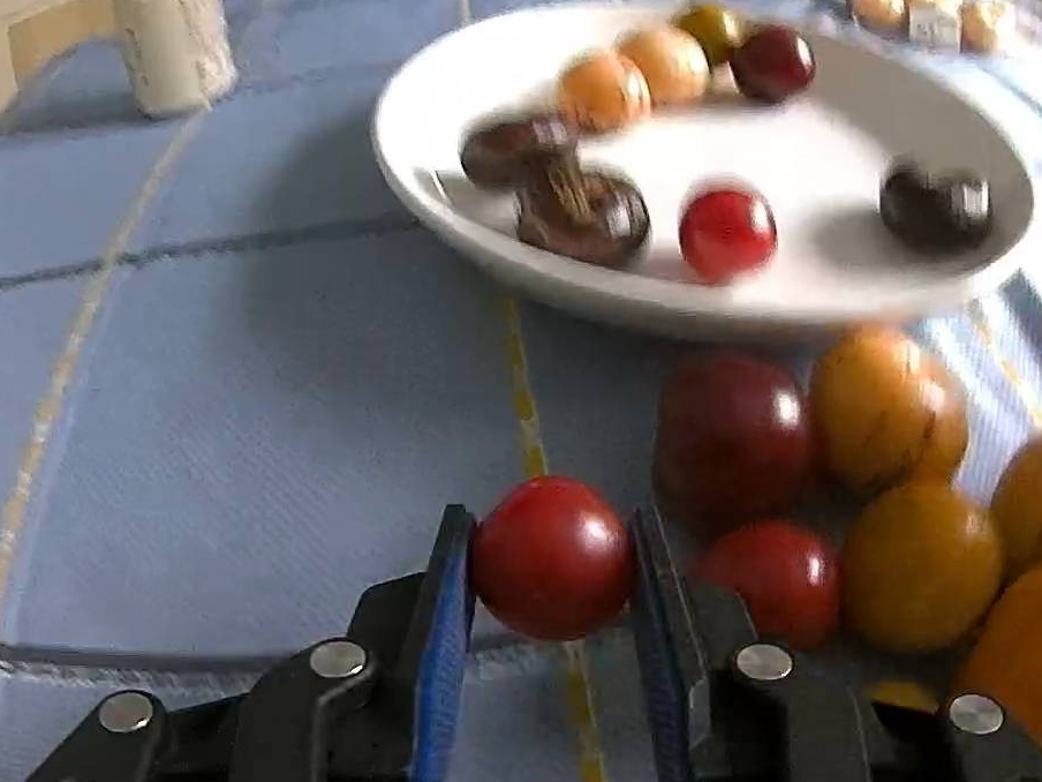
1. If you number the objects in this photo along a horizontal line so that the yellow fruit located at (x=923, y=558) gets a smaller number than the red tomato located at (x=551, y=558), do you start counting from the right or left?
right
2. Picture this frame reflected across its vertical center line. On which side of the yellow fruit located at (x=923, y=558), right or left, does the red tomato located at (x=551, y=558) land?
right
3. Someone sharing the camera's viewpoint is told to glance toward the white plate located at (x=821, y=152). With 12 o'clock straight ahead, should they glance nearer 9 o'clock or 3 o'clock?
3 o'clock
